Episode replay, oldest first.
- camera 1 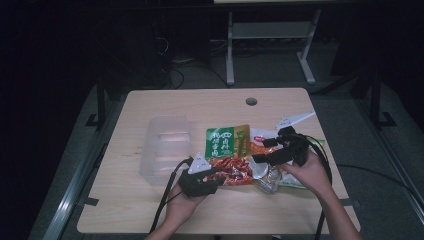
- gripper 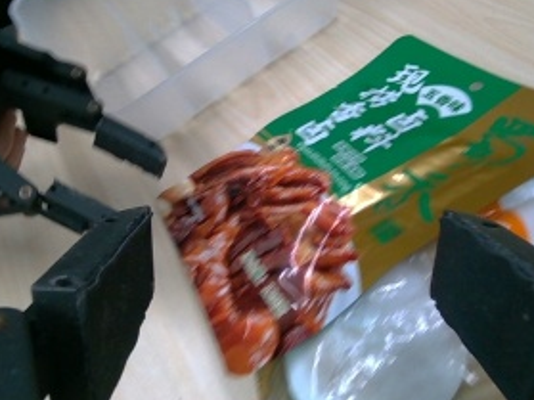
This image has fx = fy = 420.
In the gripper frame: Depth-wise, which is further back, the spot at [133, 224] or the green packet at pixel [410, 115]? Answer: green packet at pixel [410, 115]
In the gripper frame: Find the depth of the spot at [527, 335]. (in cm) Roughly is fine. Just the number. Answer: 7
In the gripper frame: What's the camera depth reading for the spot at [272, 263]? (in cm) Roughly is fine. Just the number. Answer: 22
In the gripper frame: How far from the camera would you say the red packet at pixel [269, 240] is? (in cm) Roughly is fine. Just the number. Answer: 23
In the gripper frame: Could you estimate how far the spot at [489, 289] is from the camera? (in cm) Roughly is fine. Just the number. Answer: 8
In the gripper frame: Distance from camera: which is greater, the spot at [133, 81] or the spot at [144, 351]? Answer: spot at [133, 81]
